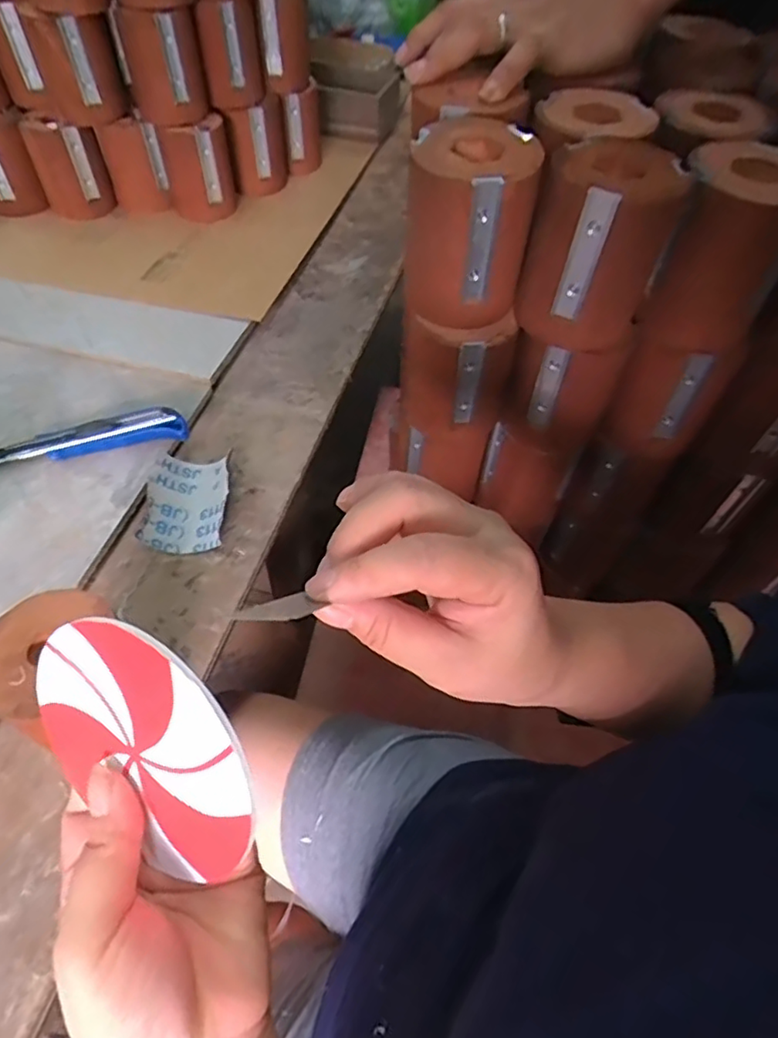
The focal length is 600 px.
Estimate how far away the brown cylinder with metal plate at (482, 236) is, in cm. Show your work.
Edges: (484, 117), (443, 327)
Real span: about 14.0 cm
Span in pixels = sqrt((484 - 443)^2 + (327 - 117)^2) = 214 px
Distance = focal length * real span / span in pixels = 600 * 14.0 / 214 = 39.3 cm
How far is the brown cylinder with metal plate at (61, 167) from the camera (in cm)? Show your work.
Edges: (43, 117), (84, 220)
Real span: about 13.5 cm
Span in pixels = sqrt((84 - 43)^2 + (220 - 117)^2) = 111 px
Distance = focal length * real span / span in pixels = 600 * 13.5 / 111 = 73.0 cm
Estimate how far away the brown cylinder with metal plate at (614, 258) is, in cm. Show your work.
Edges: (634, 140), (567, 350)
Real span: about 14.1 cm
Span in pixels = sqrt((634 - 567)^2 + (350 - 140)^2) = 220 px
Distance = focal length * real span / span in pixels = 600 * 14.1 / 220 = 38.5 cm
